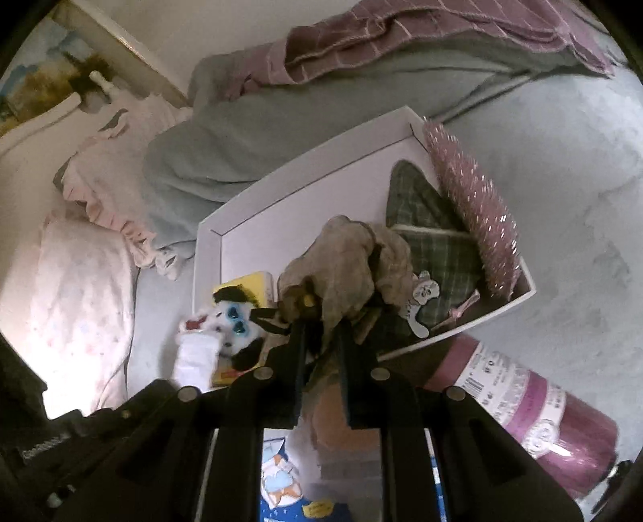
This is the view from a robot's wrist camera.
Query: If I'm looking through this camera, how far away is the green plaid cloth at x=434, y=241? Roughly is fine.
Result: About 12 centimeters
Query: Which is further off, the spot at pixel x=376, y=250 or the spot at pixel x=281, y=168?
Result: The spot at pixel x=281, y=168
Query: Which lies at a shorter distance from the camera: the spot at pixel x=362, y=367 or the beige checked cloth at x=345, y=261?
Result: The spot at pixel x=362, y=367
Query: If I'm looking through this camera, how far away is the pink sequin pillow at x=470, y=200? Roughly is fine.
Result: About 9 centimeters
Query: Estimate the distance between the camera and the spot at pixel x=478, y=365. Roughly is fine.
Result: About 9 centimeters
Query: Depth reading at the spot at pixel x=368, y=361? Roughly is fine.
Result: About 8 centimeters
